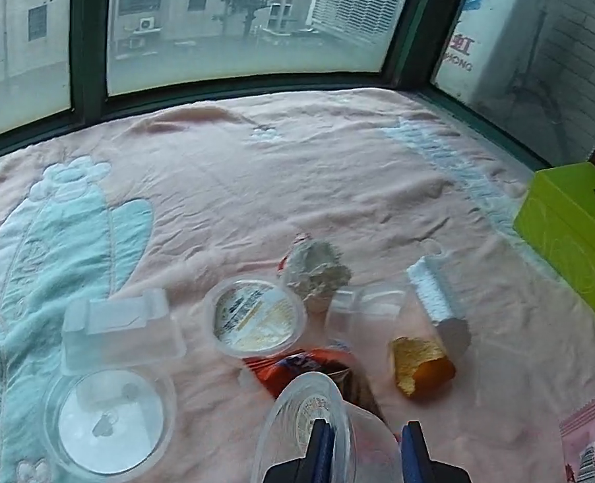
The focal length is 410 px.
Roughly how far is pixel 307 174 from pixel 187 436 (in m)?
0.322

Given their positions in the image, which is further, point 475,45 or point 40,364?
point 475,45

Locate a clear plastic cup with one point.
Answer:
[357, 476]

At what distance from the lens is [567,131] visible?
40.33 inches

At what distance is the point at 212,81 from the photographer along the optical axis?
64.1 centimetres

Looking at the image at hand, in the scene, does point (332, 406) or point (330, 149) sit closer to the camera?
point (332, 406)

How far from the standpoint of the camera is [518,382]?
0.907 feet

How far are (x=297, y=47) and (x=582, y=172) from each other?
52.0cm

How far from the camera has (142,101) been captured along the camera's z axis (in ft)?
1.869

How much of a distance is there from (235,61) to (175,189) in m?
0.346

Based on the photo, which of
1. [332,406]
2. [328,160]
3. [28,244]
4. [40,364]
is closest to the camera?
[332,406]

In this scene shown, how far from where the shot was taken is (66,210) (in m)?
0.374

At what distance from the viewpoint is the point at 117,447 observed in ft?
0.684

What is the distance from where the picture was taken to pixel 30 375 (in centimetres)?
23.4

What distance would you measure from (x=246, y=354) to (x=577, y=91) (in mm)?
1247

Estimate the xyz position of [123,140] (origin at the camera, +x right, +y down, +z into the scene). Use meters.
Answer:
(-0.228, -0.140, 0.487)

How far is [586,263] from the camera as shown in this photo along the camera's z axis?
36.5 cm

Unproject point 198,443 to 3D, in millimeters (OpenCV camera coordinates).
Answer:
(-64, 118, 219)
